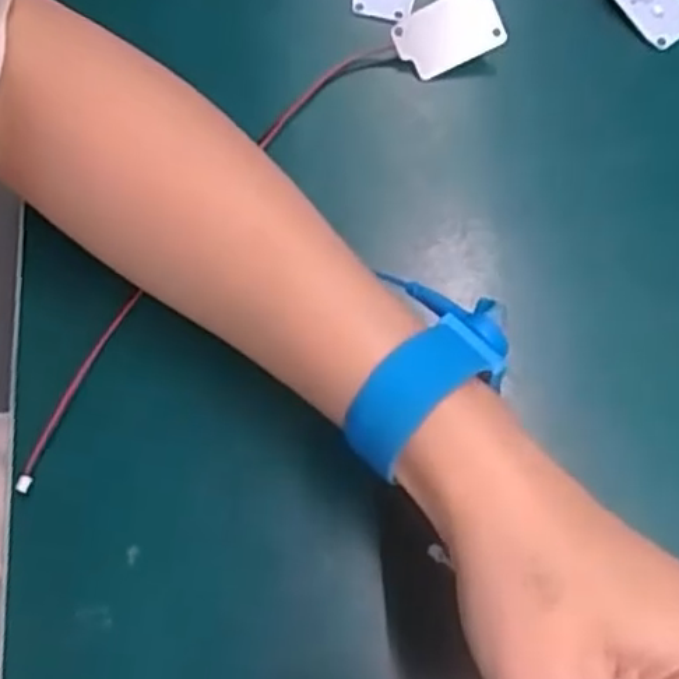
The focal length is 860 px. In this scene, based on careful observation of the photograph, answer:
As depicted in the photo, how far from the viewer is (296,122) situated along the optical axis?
338mm

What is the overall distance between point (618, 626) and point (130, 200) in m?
0.180

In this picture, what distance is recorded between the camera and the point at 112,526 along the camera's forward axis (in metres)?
0.280

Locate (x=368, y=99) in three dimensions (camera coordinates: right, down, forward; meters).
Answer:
(0.011, -0.095, 0.340)

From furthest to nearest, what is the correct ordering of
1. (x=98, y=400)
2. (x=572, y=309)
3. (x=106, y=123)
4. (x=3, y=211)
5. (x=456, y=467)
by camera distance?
(x=3, y=211) > (x=572, y=309) > (x=98, y=400) > (x=106, y=123) > (x=456, y=467)

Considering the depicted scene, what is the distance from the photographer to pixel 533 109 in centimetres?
34.1

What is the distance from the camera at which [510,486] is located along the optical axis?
0.218m

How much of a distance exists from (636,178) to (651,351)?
2.62 inches

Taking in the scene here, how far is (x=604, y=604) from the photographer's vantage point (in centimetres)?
19.9

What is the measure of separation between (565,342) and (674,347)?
4.0cm

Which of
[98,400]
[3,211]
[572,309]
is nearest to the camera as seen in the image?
[98,400]

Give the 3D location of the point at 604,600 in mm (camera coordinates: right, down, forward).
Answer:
(61, 60, 199)

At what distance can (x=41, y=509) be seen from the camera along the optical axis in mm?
280

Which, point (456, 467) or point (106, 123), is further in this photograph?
point (106, 123)

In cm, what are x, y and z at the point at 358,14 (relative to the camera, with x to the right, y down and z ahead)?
(0.8, -13.2, 35.1)

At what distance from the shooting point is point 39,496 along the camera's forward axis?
28.1cm

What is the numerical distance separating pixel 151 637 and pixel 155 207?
13.5 centimetres

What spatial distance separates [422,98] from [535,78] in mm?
46

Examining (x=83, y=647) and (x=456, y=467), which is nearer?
(x=456, y=467)

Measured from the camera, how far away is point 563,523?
212 millimetres

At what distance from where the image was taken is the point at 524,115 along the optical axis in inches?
13.40

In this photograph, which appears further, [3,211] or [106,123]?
[3,211]

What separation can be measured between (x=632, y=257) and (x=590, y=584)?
164 mm
